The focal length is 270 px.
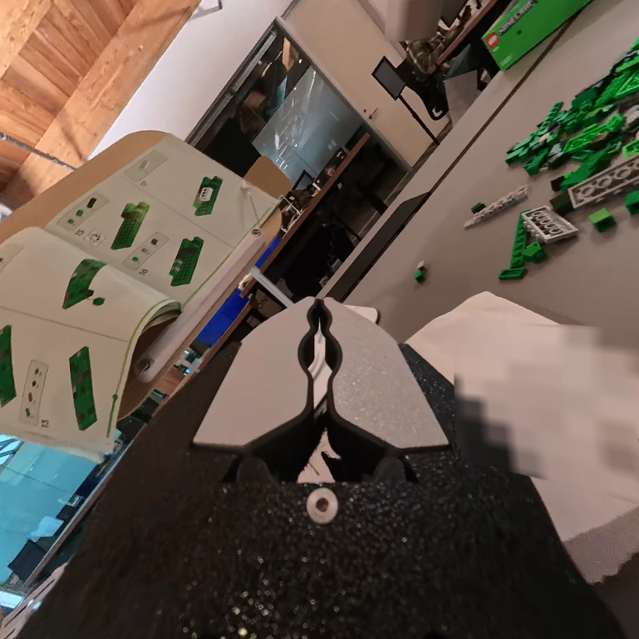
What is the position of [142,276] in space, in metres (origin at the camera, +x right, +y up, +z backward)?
(-0.194, 0.048, -0.294)

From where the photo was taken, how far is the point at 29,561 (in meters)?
2.85

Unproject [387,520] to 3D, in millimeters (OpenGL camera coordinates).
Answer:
(12, -36, -48)

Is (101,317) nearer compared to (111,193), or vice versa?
(101,317)

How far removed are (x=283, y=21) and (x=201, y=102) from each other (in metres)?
1.34

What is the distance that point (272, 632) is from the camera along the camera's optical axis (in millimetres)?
37

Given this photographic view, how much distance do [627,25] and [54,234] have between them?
2.108ft

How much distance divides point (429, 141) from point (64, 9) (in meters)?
4.11

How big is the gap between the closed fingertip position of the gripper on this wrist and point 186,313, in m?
0.19

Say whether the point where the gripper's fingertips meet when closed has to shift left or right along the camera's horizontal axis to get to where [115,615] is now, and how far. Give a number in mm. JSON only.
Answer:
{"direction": "left", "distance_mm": 29}

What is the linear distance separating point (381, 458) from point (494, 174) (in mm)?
364

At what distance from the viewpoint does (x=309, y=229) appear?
5.388 ft

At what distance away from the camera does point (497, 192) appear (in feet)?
0.91

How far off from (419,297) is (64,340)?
0.32 m

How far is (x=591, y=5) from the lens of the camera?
392 millimetres

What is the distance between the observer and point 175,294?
296 mm

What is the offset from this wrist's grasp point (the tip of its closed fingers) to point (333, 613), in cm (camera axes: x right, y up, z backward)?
(0.2, -5.1, 10.6)

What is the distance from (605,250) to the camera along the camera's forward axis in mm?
149

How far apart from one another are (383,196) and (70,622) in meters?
4.55

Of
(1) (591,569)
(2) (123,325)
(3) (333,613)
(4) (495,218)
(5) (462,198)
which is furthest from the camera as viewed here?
(5) (462,198)

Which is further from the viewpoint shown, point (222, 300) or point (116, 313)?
point (222, 300)

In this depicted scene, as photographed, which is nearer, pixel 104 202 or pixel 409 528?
pixel 409 528

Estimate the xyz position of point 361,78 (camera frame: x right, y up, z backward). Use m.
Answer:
(0.560, 3.187, -3.539)

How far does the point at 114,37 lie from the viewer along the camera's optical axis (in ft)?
9.33

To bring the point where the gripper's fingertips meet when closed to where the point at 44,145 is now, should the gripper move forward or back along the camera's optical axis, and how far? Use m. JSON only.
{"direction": "forward", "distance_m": 2.773}

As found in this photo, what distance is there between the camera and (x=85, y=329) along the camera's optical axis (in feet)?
0.74

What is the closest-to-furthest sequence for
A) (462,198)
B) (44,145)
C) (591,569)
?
1. (591,569)
2. (462,198)
3. (44,145)
